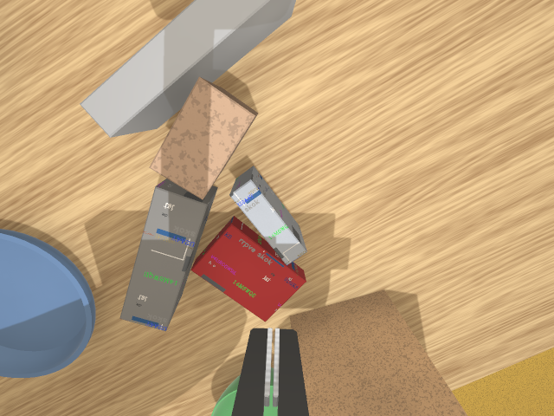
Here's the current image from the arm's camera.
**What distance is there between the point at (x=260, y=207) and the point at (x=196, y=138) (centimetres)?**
6.1 cm

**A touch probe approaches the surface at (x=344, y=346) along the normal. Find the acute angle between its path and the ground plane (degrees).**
0 degrees

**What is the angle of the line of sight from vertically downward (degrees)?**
18 degrees

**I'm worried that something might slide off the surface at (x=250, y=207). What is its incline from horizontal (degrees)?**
0 degrees

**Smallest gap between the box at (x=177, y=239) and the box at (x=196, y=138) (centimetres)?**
1.4 cm

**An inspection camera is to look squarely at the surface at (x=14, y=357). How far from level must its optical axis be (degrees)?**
37 degrees

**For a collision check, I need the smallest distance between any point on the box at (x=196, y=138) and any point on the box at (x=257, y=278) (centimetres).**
3.7 cm

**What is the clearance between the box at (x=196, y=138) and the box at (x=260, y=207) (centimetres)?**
1.1 cm

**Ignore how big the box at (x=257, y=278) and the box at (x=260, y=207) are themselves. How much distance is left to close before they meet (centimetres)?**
1.1 cm

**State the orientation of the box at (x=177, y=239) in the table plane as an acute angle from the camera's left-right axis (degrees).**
69 degrees

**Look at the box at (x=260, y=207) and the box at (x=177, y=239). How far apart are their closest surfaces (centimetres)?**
1.6 cm

